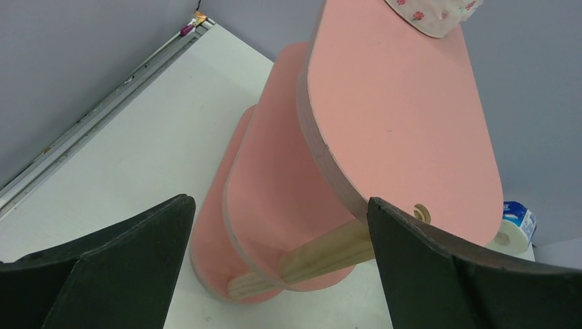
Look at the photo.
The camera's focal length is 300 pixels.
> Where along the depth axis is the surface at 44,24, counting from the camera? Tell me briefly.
About 32.0 cm.
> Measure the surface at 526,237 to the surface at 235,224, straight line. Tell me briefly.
approx 75.3 cm
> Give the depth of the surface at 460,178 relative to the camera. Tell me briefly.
Roughly 20.6 cm from the viewpoint.
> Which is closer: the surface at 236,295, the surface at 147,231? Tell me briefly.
The surface at 147,231 is closer to the camera.
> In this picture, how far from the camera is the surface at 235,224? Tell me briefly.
Estimated at 29.3 cm.
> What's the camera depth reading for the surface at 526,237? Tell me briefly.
Roughly 70.2 cm from the viewpoint.
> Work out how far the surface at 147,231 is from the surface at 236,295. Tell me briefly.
They're about 33.3 cm apart.
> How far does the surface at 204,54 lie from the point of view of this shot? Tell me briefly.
Approximately 64.2 cm.
